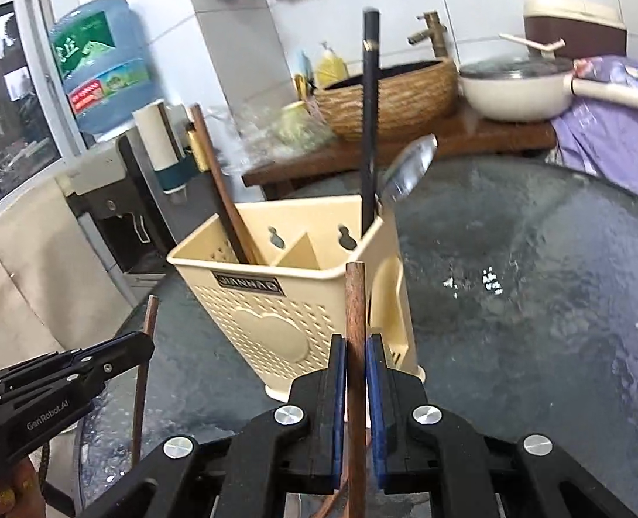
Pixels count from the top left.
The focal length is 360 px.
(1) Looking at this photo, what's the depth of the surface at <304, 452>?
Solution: Around 70 millimeters.
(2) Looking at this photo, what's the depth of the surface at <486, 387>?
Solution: Around 242 millimeters.
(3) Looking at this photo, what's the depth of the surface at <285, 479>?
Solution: Around 66 millimeters.
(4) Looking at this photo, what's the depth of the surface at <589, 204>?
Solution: Around 371 millimeters.
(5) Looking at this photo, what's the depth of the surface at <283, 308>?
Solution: Around 194 millimeters.
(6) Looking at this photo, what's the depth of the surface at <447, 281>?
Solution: Around 357 millimeters.
